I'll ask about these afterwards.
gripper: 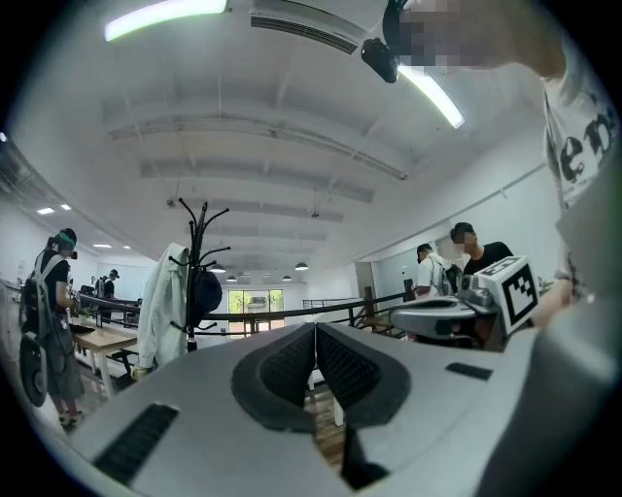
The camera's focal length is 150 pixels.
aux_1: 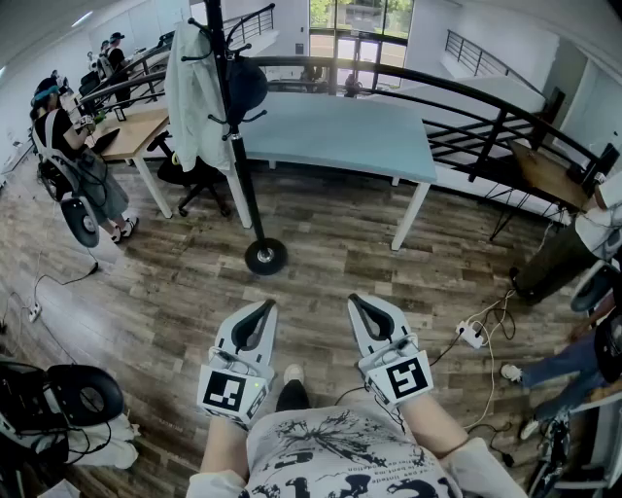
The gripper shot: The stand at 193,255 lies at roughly 0.66 m from the camera.
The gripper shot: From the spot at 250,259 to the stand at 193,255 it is 5.64 m.
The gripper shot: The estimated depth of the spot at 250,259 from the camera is 5.91 m.
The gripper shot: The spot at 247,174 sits 2.76 m from the camera.
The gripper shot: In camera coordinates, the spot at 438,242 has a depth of 3.76 m.
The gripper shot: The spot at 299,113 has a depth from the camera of 1.59 m.
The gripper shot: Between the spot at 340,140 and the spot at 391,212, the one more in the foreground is the spot at 340,140.
